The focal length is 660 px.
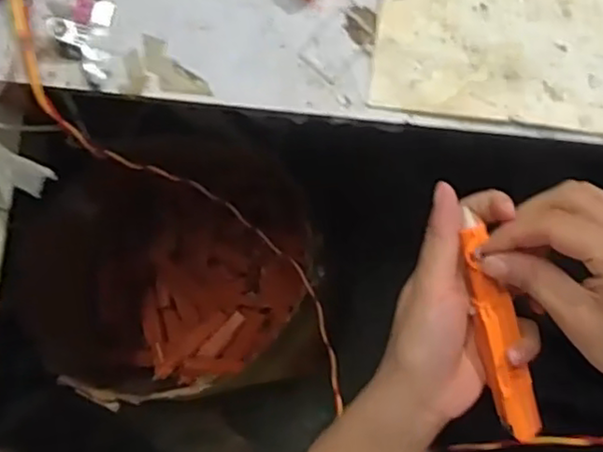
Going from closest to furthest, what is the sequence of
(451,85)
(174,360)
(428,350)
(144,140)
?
(428,350) → (451,85) → (144,140) → (174,360)

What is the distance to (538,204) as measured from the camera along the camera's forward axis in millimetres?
309

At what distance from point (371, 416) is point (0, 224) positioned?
330 millimetres

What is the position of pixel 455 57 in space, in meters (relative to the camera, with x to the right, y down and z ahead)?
(0.101, -0.109, 0.422)

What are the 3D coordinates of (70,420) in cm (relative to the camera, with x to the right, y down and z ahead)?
(-31.0, 27.3, 98.4)

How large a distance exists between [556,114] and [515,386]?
17.8 cm

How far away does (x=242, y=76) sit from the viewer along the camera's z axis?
1.488ft

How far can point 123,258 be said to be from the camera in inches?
37.03

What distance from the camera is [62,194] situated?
2.910 ft

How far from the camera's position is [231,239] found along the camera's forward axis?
0.956 metres

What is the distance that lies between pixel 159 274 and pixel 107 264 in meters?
0.067

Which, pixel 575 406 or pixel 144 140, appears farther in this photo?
pixel 144 140

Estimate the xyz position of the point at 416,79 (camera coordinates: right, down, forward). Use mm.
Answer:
(76, -94, 425)

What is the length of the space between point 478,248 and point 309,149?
0.654 meters

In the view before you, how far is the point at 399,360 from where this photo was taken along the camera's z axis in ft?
1.061

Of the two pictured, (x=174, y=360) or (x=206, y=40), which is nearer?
(x=206, y=40)

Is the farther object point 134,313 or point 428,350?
point 134,313

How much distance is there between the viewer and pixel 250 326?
3.107ft

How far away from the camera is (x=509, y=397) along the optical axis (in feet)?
1.095

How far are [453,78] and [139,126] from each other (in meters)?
0.379

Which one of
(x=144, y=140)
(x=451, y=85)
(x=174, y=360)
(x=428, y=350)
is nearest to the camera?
(x=428, y=350)

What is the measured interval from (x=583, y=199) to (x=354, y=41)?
0.205 metres

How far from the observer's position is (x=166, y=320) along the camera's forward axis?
3.194ft
